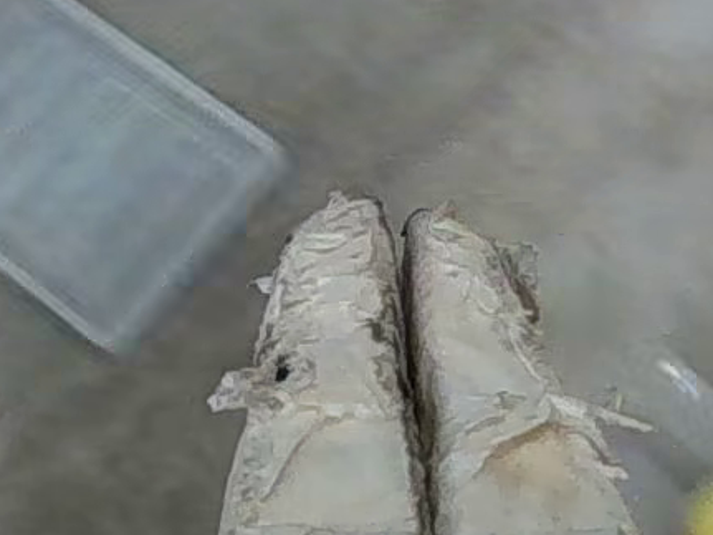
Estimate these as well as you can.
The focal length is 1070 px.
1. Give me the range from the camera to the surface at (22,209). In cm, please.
around 73.1 cm
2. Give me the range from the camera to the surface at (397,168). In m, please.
around 0.732 m
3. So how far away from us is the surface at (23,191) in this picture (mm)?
around 736 mm
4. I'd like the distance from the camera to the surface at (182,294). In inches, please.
around 27.7 in
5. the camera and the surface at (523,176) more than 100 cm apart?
no
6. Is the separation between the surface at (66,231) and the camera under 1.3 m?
yes
